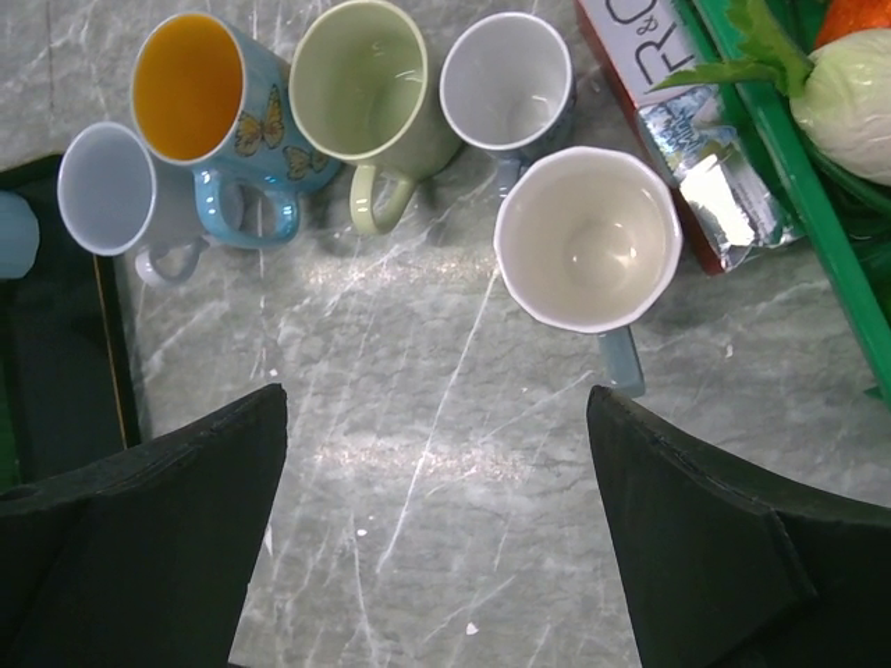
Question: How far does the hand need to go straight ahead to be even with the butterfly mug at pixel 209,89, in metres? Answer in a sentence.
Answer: It's 0.252 meters.

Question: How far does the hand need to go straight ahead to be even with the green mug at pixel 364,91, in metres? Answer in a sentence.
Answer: It's 0.272 meters.

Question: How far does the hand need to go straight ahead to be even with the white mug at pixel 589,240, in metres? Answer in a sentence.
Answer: It's 0.182 meters.

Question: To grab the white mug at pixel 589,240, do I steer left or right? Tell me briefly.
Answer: Right!

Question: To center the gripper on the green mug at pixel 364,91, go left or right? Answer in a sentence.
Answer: It's left for the green mug at pixel 364,91.

